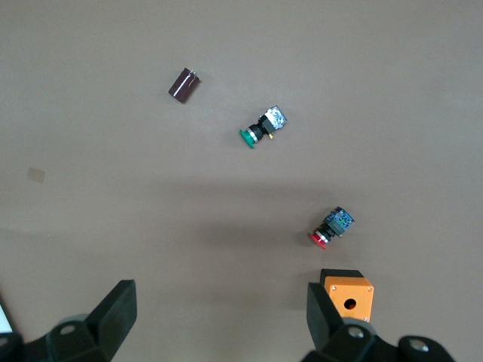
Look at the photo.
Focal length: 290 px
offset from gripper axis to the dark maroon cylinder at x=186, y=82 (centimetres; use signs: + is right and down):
(-8.0, -18.7)
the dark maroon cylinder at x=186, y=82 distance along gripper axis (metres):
0.346
